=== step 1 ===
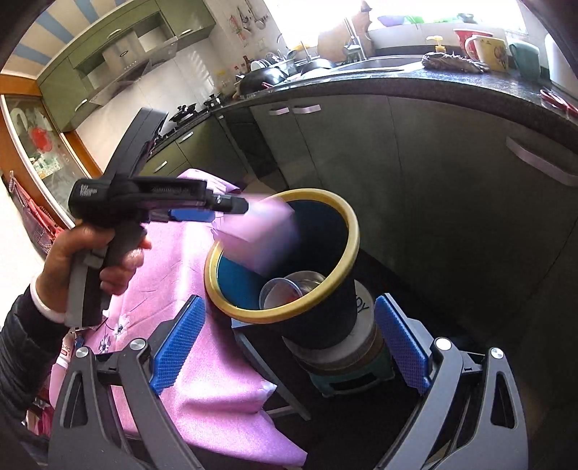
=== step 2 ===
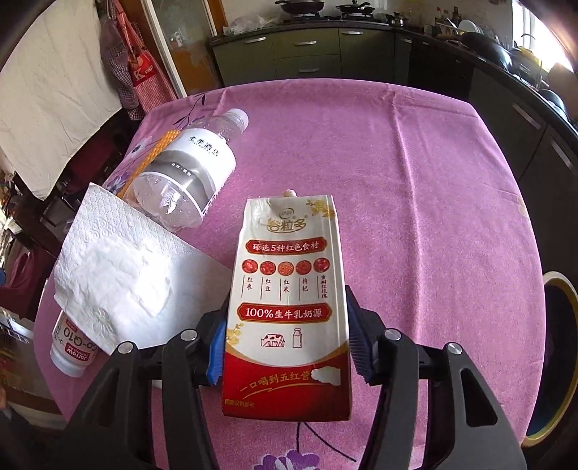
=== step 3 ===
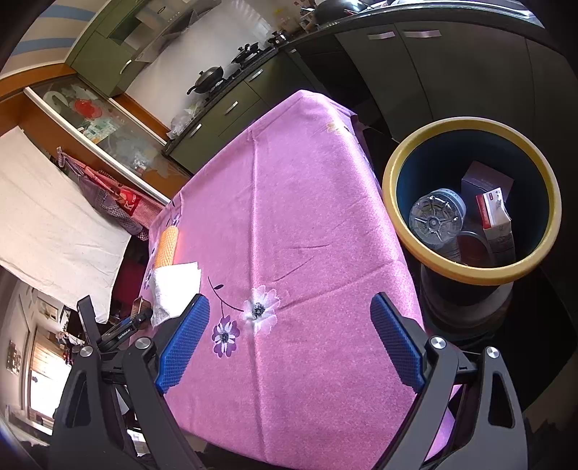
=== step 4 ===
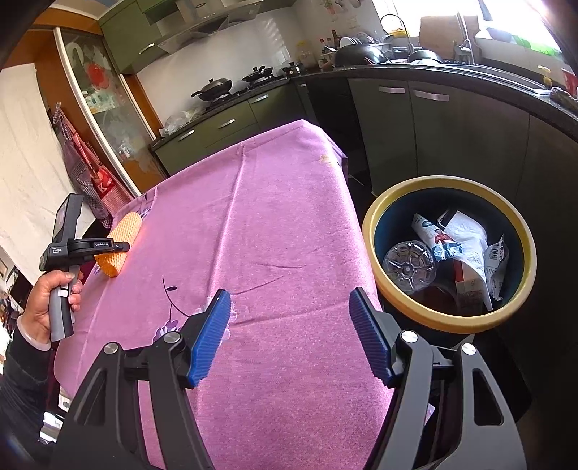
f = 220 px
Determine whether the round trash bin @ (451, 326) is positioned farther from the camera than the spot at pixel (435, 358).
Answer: Yep
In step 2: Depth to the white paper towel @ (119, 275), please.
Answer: 0.101 m
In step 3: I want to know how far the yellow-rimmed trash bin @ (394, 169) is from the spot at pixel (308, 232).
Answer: 0.137 m
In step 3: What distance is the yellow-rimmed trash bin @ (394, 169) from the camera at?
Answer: 0.243 m
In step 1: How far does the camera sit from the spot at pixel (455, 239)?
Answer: 0.410 m
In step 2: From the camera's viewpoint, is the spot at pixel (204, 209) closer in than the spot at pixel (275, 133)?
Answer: Yep
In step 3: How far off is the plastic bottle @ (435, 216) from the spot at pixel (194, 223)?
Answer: 0.419 m
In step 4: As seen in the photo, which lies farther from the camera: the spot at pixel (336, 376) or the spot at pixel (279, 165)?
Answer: The spot at pixel (279, 165)
